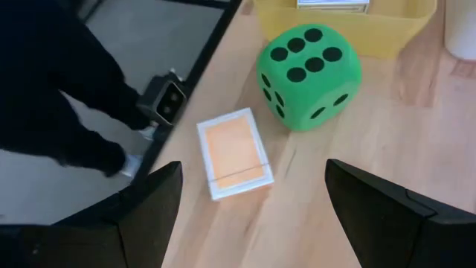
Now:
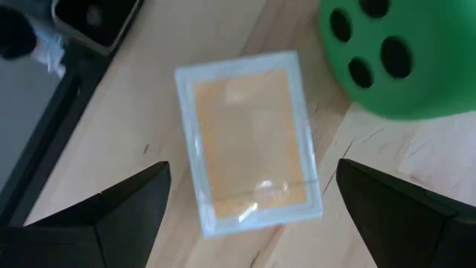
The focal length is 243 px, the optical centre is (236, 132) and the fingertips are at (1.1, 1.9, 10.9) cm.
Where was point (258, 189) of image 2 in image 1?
[238, 171]
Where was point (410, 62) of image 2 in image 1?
[283, 101]
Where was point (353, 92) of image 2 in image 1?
[283, 121]
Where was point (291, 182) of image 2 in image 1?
[255, 165]
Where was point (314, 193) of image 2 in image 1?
[266, 170]
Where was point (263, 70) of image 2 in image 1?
[235, 117]
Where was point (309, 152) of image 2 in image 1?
[261, 150]
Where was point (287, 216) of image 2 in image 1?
[255, 183]
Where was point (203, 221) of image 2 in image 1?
[212, 191]
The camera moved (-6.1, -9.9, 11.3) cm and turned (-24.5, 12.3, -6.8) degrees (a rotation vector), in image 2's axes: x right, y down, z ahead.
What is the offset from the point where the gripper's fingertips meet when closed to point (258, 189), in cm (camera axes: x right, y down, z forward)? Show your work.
Same point in image 1: (238, 171)
Lens distortion: small
Corrected for the turn = (238, 171) rotated by (24.5, -12.3, 6.8) degrees = (185, 61)
Parallax in y = 61 − 189 = -128 px
Pixels from centre = 61 − 132 = -71 px
Depth = (focal length × move down − pixels from centre × move ahead) / parallax = (243 × (-9.9) − (-71) × 11.3) / (-128) = (-2405.7 − (-802.3)) / (-128) = -1603.4 / (-128) = 12.5 cm
Right of the camera = (x − centre x) × depth / focal length = (258 − 236) × 12.5 / 243 = 1.1 cm
Down from the camera = (y − centre y) × depth / focal length = (189 − 132) × 12.5 / 243 = 2.9 cm
Offset = (right, down, depth) − fingertips = (1.1, 2.9, 12.5) − (1.1, 1.9, 10.9) = (0.0, 1.0, 1.6) cm
Would closing now pinch that exact spot? maybe
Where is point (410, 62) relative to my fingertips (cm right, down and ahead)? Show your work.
Same point in image 1: (283, 101)
Lens distortion: small
Corrected for the turn = (283, 101) rotated by (24.5, -12.3, 6.8) degrees = (243, -13)
Parallax in x = 243 − 410 = -167 px
Pixels from centre = 243 − 236 = 7 px
Depth = (focal length × move right − pixels from centre × move ahead) / parallax = (243 × (-6.1) − 7 × 11.3) / (-167) = (-1482.3 − 79.1) / (-167) = -1561.4 / (-167) = 9.3 cm
Right of the camera = (x − centre x) × depth / focal length = (410 − 236) × 9.3 / 243 = 6.7 cm
Down from the camera = (y − centre y) × depth / focal length = (62 − 132) × 9.3 / 243 = -2.7 cm
Offset = (right, down, depth) − fingertips = (6.7, -2.7, 9.3) − (1.1, 1.9, 10.9) = (5.6, -4.6, -1.6) cm
Would closing now pinch that exact spot? no
